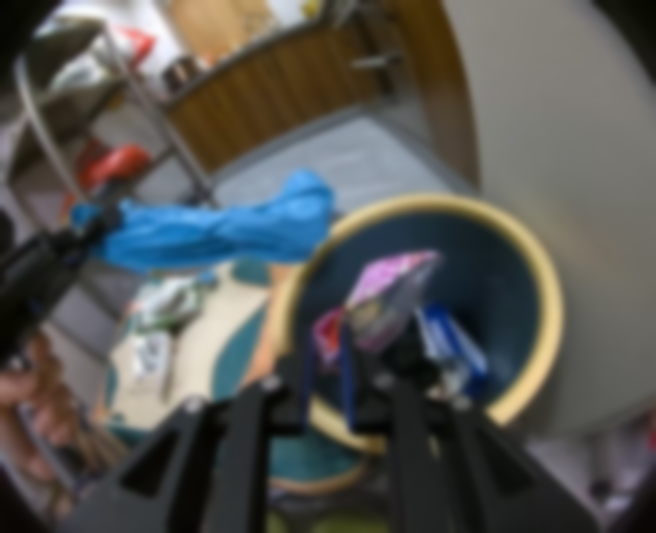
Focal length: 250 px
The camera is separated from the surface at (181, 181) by 131.8 centimetres.
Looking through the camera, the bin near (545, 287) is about 14.3 centimetres away.
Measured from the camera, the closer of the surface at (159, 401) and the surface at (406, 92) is the surface at (159, 401).
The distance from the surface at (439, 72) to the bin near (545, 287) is 46.5 centimetres.
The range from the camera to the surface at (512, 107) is 13.5 centimetres.
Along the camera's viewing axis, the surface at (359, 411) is 6.7 centimetres out.
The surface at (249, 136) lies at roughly 150.1 centimetres from the camera.
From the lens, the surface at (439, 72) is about 35.3 centimetres away.
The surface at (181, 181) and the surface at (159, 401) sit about 147.8 centimetres from each other.
